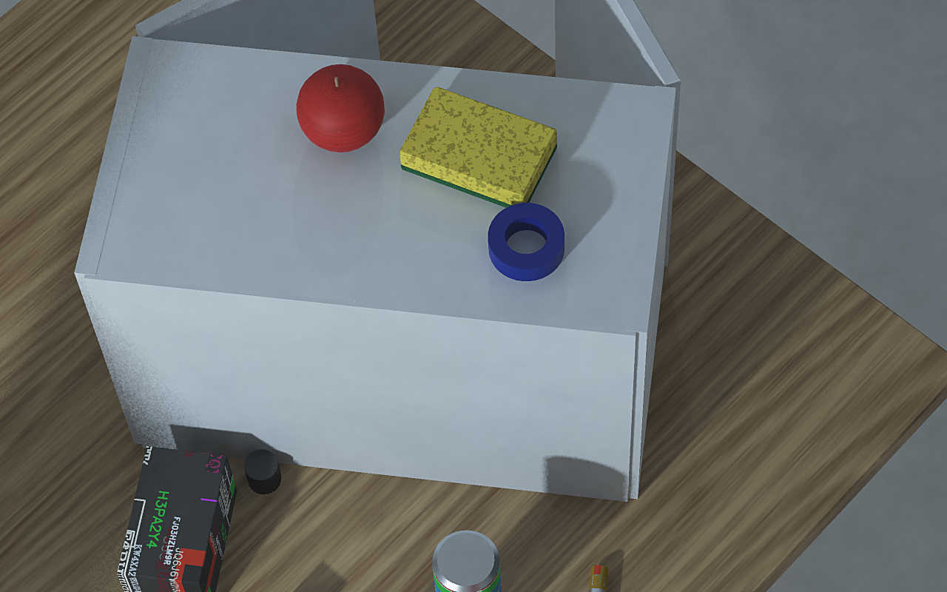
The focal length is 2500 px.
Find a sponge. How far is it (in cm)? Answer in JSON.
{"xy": [478, 149], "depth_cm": 191.8}
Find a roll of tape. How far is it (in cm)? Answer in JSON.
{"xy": [521, 222], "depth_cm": 190.0}
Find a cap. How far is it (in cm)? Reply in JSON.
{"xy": [263, 471], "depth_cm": 211.8}
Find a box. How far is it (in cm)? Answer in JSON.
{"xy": [177, 522], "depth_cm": 205.0}
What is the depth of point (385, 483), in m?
2.14
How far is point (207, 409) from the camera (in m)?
2.08
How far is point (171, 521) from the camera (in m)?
2.05
